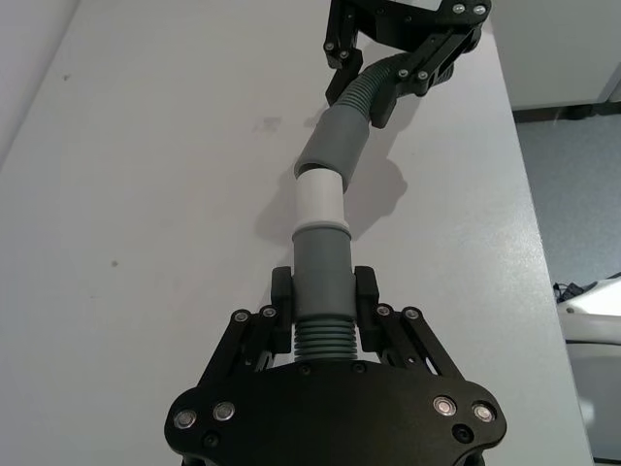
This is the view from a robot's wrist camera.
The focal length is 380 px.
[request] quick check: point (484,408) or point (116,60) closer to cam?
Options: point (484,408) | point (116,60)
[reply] point (484,408)
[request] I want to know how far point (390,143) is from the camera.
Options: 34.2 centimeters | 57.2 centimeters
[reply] 34.2 centimeters
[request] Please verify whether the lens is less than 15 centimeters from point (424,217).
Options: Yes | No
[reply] No
